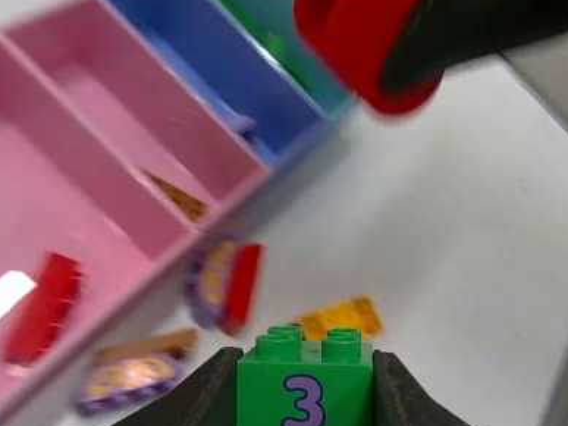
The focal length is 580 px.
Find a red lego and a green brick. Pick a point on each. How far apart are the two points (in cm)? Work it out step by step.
Red lego: at (53, 297), depth ≈ 33.8 cm
Green brick: at (304, 392), depth ≈ 13.2 cm
Difference across the image ≈ 15.8 cm
Depth difference = 33.8 − 13.2 = 20.6 cm
Total distance = √(difference across the image² + depth difference²) = √(15.8² + 20.6²) = 26.0 cm
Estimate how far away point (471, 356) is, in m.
0.516
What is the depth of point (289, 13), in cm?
47.9
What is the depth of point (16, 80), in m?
0.349
